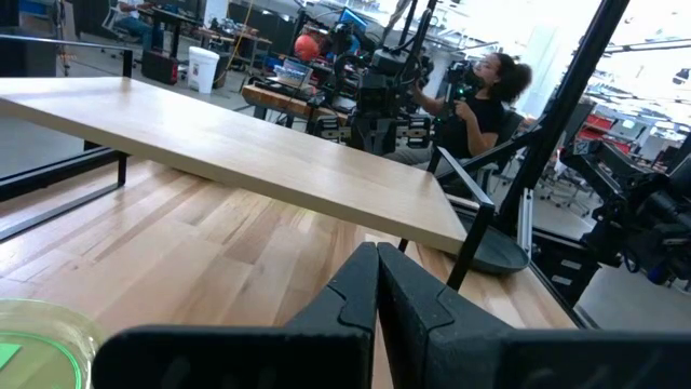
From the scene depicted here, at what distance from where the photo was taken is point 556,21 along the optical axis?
3.222 meters

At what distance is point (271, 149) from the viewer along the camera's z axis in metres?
0.327

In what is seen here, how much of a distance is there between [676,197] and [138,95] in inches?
37.35

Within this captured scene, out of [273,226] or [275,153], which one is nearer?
[275,153]

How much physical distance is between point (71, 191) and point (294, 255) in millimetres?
288

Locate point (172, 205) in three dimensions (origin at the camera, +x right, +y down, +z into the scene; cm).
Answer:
(-24.1, 1.1, 47.6)

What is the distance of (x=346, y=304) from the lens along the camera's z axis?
0.215 ft

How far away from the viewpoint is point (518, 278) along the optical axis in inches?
23.18

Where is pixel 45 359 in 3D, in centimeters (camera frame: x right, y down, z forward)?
(-21.1, 11.3, 24.2)

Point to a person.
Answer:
(475, 103)

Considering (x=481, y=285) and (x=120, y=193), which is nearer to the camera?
(x=120, y=193)

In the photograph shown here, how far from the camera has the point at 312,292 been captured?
1.303 ft

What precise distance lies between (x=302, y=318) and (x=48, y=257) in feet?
1.256

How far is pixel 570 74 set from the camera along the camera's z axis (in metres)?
0.661

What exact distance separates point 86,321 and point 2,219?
179mm

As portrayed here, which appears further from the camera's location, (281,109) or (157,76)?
(157,76)

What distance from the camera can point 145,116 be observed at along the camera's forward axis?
302mm

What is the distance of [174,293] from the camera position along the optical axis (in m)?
0.334
